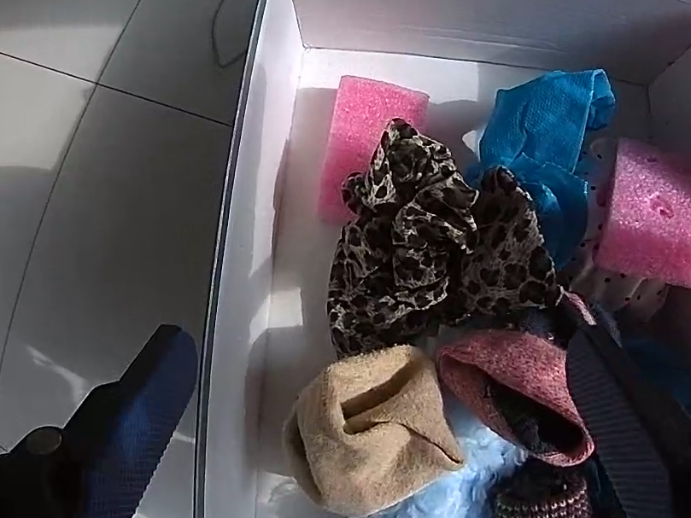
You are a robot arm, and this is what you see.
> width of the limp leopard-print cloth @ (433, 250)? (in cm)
Measured across, the limp leopard-print cloth @ (433, 250) comes to 8.0 centimetres.
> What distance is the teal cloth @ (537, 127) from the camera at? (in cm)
Seen from the camera, the teal cloth @ (537, 127) lies at a depth of 20.7 centimetres.
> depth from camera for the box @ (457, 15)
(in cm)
The range from the camera to the box @ (457, 15) is 23.6 centimetres.
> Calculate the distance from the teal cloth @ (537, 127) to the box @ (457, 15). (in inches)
Between the teal cloth @ (537, 127) and the box @ (457, 15), the distance is 2.7 inches.
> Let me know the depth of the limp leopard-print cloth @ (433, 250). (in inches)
Relative to the camera, the limp leopard-print cloth @ (433, 250) sits at a depth of 7.8 inches.
